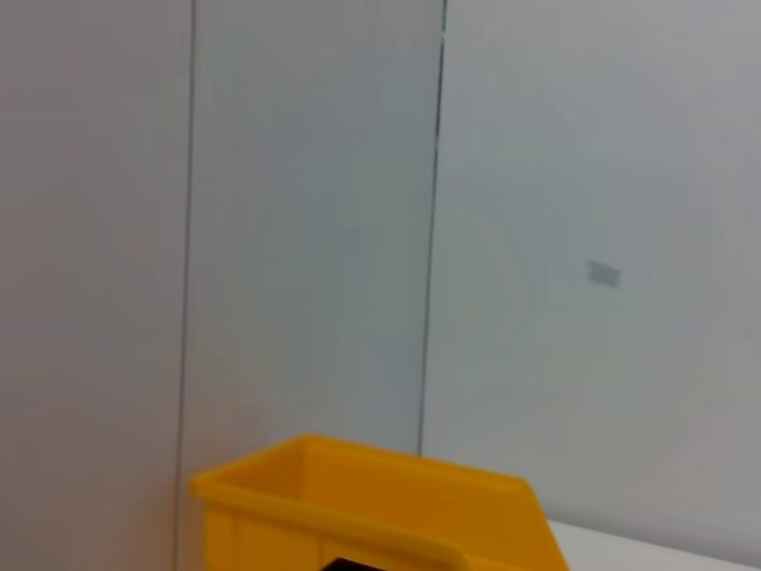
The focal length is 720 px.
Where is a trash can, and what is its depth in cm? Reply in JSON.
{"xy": [358, 501], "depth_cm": 53.1}
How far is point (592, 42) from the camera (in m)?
0.73
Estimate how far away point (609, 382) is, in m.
0.73
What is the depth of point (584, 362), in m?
0.74
